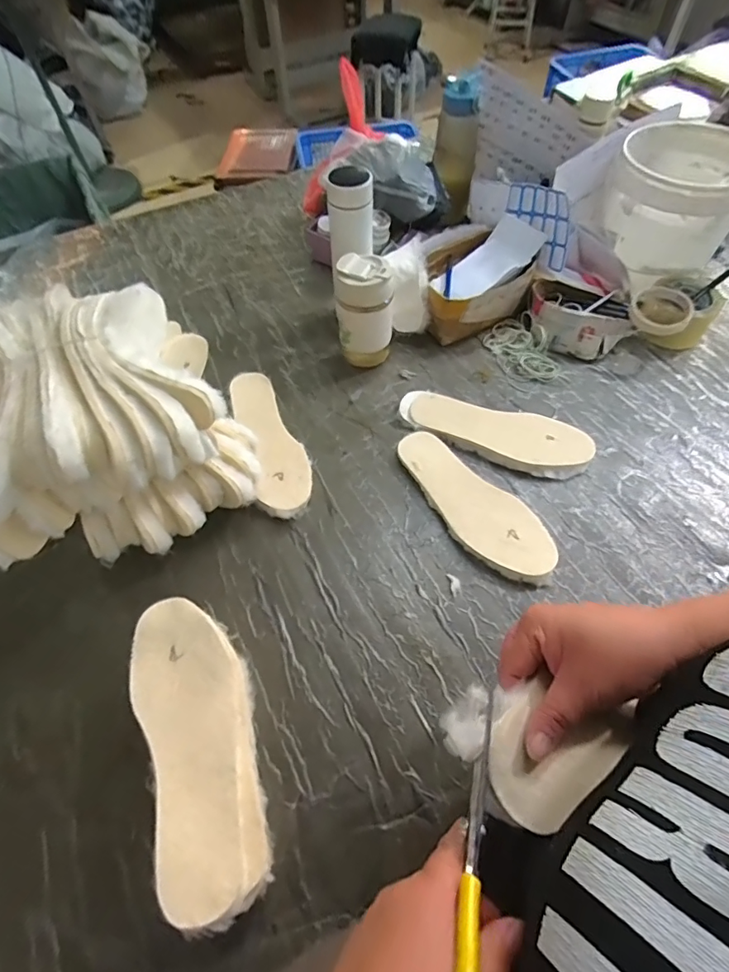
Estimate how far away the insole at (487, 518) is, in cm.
62.3
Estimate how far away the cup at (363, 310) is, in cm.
73.4
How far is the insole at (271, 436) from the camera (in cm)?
67.9
